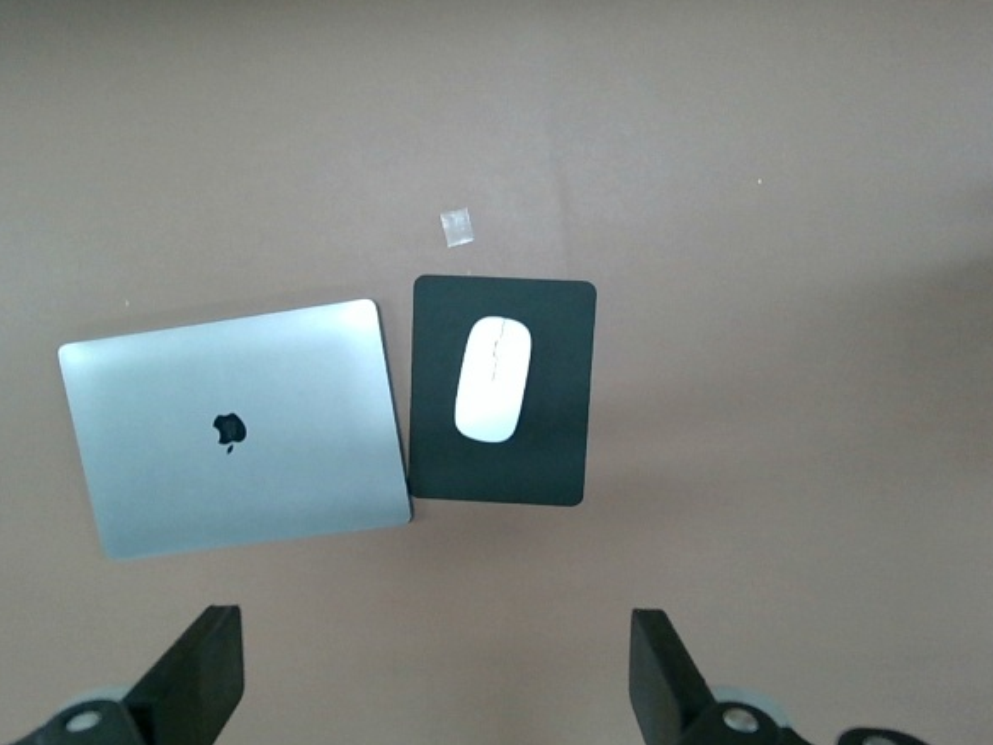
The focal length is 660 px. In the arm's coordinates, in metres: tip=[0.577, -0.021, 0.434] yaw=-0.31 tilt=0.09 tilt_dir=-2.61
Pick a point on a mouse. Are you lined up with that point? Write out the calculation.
Mouse: at (492, 388)
Going straight down, the gripper lands at: (498, 368)
Error right in the picture ≈ -0.006 m
Error up in the picture ≈ -0.019 m
Picture right, in the arm's axes = (cos(yaw), sin(yaw)) = (cos(-0.31), sin(-0.31)) = (0.952, -0.305)
Picture up, in the arm's axes = (-sin(yaw), cos(yaw)) = (0.305, 0.952)
Move = error right · picture right + error up · picture up = -0.006 · (0.952, -0.305) + (-0.019) · (0.305, 0.952) = (-0.012, -0.016) m
Goal = tip + move = (0.577, -0.021) + (-0.012, -0.016) = (0.565, -0.037) m
Distance to move = √((-0.012)² + (-0.016)²) = 0.02000 m
Lined up (within 0.02 m)? 0.02000 ≥ 0.02, so no
